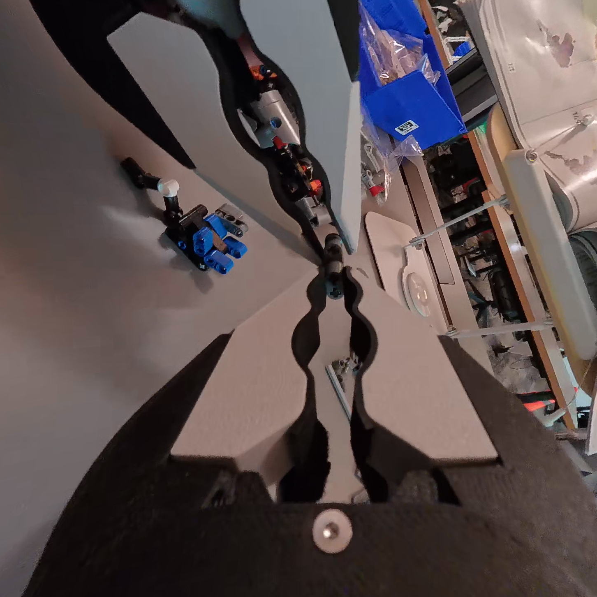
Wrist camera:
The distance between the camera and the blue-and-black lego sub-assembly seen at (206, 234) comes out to 19 centimetres.
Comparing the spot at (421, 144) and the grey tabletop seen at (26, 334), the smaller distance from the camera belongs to the grey tabletop seen at (26, 334).
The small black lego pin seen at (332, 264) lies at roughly 14 centimetres from the camera.
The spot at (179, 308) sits 19 centimetres from the camera.
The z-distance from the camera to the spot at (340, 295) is 14 centimetres.
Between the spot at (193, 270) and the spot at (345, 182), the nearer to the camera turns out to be the spot at (345, 182).
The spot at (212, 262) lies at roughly 20 centimetres from the camera.
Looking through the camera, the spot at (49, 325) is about 15 centimetres away.
